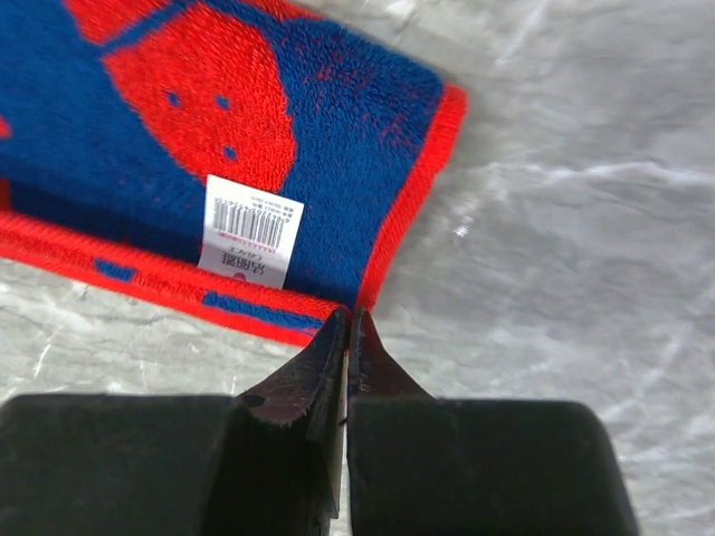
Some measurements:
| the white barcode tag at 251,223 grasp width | 31 mm. |
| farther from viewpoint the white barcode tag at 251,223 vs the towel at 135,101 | The white barcode tag. |
